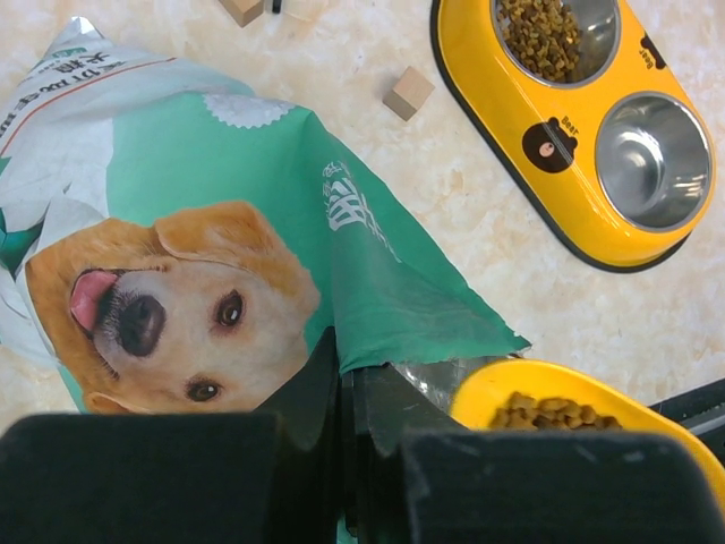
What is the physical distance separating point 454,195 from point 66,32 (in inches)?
14.21

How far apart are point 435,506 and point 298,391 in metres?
0.065

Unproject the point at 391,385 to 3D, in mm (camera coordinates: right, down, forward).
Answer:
(6, 22, 97)

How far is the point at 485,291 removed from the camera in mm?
482

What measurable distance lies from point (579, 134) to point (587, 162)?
28mm

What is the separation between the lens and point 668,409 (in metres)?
0.538

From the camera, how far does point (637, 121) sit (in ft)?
1.643

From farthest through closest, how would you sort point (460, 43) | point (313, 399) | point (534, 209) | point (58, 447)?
point (534, 209)
point (460, 43)
point (313, 399)
point (58, 447)

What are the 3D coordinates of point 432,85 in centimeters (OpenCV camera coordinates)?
(6.3, -16.9, 44.3)

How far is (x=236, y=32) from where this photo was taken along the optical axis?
429 millimetres

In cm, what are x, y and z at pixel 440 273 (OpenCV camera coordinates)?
(2.7, 0.1, 17.4)

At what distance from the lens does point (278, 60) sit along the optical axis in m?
0.438

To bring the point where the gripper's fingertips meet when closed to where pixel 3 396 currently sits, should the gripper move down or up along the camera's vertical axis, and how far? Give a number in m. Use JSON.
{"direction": "down", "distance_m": 0.078}

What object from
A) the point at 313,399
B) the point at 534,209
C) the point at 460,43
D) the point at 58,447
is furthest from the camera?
the point at 534,209

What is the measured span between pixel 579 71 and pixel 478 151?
13.0 cm

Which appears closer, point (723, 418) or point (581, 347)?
point (581, 347)

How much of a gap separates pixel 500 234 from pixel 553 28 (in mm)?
216

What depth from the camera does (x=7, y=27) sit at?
0.382 metres

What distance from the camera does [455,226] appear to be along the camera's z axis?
47.7 centimetres

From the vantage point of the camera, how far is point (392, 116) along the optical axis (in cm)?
46.5

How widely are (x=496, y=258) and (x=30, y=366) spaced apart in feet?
1.379

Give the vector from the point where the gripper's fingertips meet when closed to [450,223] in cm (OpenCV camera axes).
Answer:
(8.8, -6.6, 32.6)

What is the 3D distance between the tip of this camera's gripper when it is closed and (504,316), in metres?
0.368

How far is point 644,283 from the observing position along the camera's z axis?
53.1 centimetres

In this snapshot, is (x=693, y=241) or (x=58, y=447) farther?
(x=693, y=241)

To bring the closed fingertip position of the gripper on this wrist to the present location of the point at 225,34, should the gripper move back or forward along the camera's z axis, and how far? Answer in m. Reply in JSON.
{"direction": "forward", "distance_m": 0.278}
